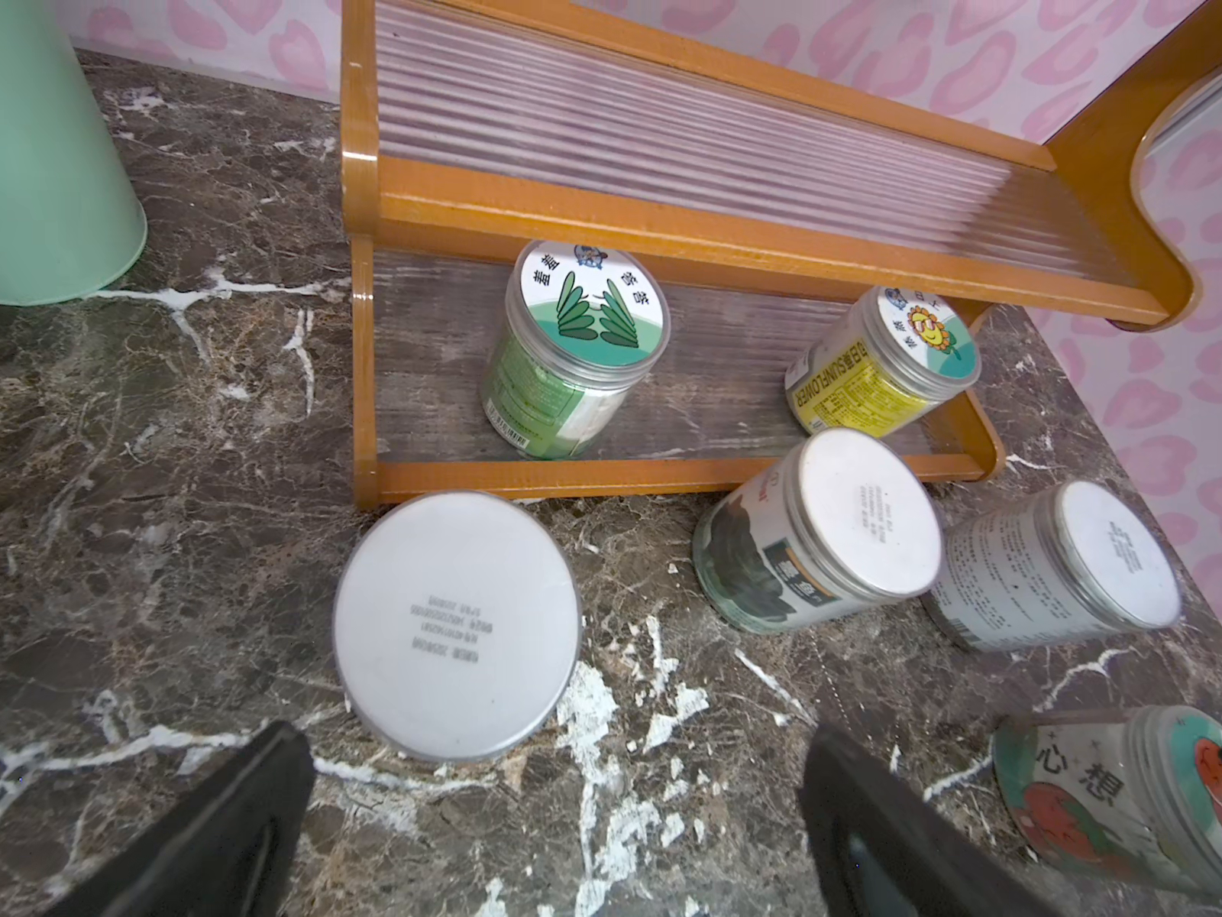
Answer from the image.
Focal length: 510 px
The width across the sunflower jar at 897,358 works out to 0.08 meters.
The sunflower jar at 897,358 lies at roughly 0.32 meters from the camera.
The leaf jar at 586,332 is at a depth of 0.24 meters.
